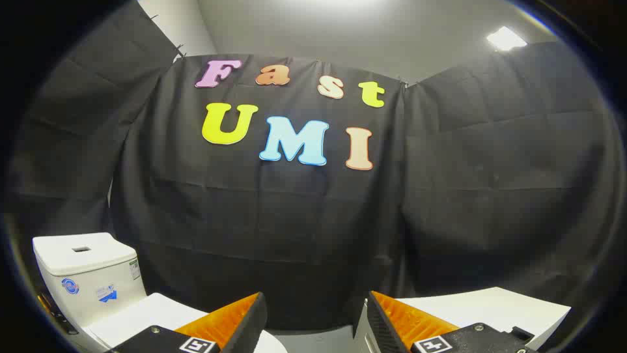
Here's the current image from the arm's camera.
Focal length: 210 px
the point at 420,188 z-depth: 100.8 cm
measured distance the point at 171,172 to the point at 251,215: 52.5 cm
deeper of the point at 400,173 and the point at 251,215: the point at 400,173
